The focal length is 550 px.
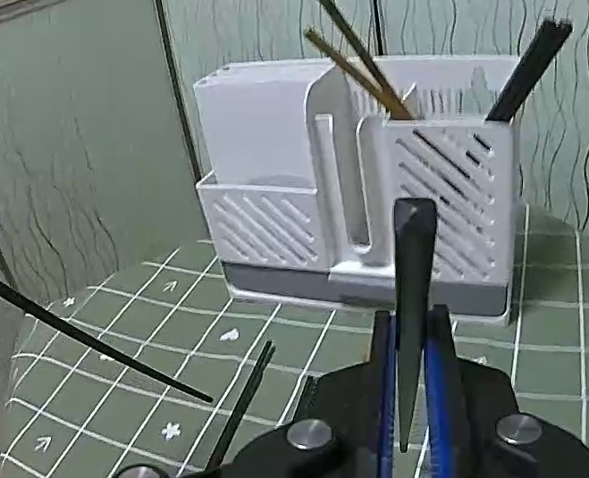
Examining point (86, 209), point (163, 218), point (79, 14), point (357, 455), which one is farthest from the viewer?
point (163, 218)

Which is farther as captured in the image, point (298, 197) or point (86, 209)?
point (86, 209)

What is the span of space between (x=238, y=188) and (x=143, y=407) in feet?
0.589

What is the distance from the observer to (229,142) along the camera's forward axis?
420mm

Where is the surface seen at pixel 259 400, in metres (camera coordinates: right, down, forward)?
(-0.027, 0.113, 0.374)

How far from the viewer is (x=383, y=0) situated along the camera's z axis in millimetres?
670

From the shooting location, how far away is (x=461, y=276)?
0.375 meters

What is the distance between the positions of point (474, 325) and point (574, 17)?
0.392 meters

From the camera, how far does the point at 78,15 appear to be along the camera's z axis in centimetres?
81.2

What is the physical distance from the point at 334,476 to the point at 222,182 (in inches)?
15.11

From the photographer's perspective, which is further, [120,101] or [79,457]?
[120,101]

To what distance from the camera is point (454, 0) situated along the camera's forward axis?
0.613m

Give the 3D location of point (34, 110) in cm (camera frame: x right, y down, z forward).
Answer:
(-42.5, -19.2, 79.5)

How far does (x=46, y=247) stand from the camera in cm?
86.4

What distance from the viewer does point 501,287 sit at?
1.205 feet

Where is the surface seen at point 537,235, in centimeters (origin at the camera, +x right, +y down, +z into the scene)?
(22.2, -0.1, 47.1)

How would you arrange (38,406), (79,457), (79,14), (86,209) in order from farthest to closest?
1. (86,209)
2. (79,14)
3. (38,406)
4. (79,457)

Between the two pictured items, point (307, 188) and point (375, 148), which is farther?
point (307, 188)

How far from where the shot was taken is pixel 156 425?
37.0 cm

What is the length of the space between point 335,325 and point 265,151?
14.4 centimetres

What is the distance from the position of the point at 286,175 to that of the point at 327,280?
0.085 metres

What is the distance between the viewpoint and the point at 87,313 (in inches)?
19.59

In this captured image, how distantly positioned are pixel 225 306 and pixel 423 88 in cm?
24.6
